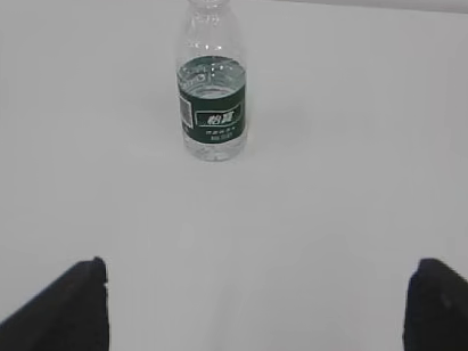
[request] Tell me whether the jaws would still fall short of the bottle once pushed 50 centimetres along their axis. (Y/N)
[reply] N.
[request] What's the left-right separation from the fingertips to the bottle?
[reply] Best guess: 3.0 centimetres left.
